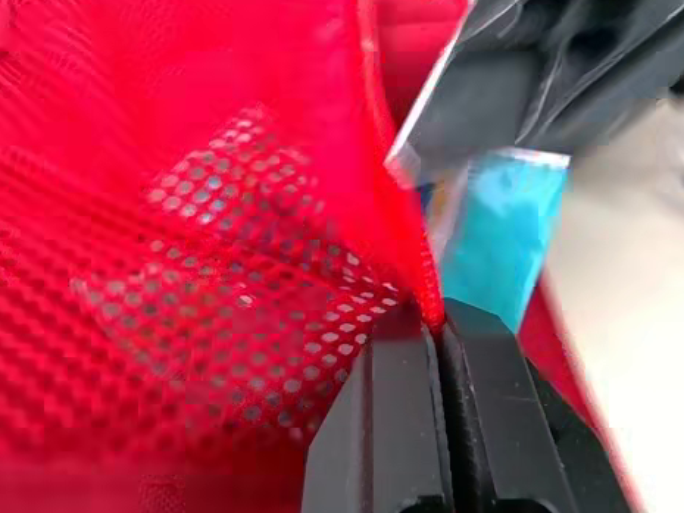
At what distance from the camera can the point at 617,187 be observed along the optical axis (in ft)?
0.483

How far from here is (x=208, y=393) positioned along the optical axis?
9.8 centimetres

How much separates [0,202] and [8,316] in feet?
0.100

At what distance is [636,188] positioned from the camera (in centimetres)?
14.7

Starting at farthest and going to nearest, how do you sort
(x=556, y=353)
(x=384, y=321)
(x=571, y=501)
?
(x=556, y=353)
(x=384, y=321)
(x=571, y=501)

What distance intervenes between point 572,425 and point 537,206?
0.044 m

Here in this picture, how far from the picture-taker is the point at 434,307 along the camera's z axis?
8.2cm

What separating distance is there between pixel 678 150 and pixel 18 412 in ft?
0.542

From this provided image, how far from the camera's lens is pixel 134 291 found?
110 mm

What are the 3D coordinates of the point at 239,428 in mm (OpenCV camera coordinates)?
(-17, 28, 95)

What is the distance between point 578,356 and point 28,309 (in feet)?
0.349

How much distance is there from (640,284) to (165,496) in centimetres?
10.9

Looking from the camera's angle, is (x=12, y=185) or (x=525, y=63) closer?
(x=525, y=63)

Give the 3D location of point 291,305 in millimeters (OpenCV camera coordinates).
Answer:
(-9, 9, 108)

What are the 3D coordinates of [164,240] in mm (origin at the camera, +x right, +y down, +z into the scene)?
(-35, -3, 118)

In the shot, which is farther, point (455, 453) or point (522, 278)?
point (522, 278)

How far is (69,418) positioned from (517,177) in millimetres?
83

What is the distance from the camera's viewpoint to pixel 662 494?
0.340 ft

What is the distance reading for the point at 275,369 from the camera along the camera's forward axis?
0.330 feet

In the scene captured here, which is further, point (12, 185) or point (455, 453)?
point (12, 185)

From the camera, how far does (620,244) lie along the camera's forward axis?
136 mm

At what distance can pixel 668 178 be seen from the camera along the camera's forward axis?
149 mm

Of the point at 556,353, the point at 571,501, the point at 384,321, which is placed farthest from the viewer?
the point at 556,353
